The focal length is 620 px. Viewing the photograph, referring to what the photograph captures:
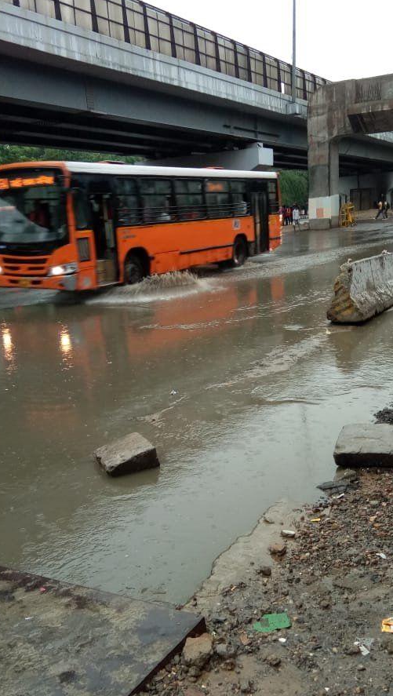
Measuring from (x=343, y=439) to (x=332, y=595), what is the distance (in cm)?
187

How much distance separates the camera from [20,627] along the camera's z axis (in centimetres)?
291

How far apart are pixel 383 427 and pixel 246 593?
2207mm

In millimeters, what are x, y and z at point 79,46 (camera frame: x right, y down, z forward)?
(-3985, -10270, 21122)

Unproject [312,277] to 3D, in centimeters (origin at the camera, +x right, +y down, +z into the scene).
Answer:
(315, -191, 1675)

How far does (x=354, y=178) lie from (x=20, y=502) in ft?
245

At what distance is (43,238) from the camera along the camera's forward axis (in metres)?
13.3

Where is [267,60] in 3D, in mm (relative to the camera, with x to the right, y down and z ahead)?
(4203, -16891, 36407)

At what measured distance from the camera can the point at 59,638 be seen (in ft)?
9.20

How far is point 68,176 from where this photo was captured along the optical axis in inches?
517

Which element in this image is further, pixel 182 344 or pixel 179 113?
pixel 179 113

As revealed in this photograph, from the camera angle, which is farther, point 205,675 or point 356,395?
point 356,395

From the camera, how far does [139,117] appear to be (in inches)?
1051

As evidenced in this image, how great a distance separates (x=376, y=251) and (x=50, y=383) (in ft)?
57.6

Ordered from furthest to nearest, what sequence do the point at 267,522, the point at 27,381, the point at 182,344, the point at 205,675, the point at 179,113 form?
1. the point at 179,113
2. the point at 182,344
3. the point at 27,381
4. the point at 267,522
5. the point at 205,675

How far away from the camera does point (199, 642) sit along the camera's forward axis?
2725 millimetres

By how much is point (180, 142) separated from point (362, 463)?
33793 millimetres

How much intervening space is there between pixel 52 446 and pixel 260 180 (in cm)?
1700

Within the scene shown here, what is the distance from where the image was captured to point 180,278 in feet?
55.2

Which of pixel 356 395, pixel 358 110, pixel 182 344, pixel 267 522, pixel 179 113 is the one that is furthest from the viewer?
pixel 358 110

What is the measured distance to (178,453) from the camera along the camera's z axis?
17.2 ft

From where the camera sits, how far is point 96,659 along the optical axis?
2.64m

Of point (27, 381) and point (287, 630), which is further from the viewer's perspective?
point (27, 381)
